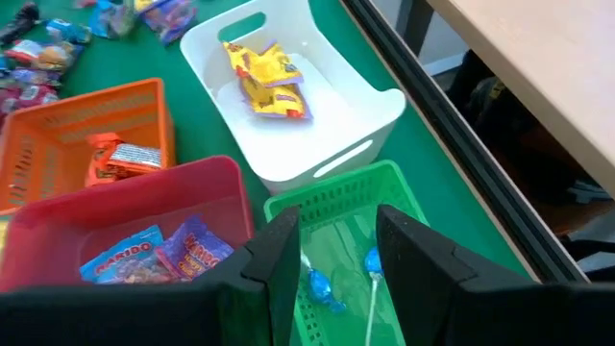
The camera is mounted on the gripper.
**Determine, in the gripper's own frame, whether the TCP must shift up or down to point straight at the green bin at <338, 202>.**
Down

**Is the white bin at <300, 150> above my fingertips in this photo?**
Yes

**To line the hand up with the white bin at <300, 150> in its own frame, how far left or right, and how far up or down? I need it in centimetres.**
1.7 centimetres to the left; 3.8 centimetres down

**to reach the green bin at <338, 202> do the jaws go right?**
Yes

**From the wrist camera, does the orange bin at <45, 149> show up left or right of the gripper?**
Left

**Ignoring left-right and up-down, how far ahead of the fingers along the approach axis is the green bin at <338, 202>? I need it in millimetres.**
155 millimetres

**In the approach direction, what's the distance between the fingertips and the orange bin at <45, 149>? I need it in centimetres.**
21.5 centimetres

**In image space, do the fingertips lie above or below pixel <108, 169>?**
Below

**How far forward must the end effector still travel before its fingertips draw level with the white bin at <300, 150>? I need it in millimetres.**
218 millimetres

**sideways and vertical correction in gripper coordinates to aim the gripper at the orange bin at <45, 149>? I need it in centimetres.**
28.4 centimetres to the left; 3.6 centimetres down

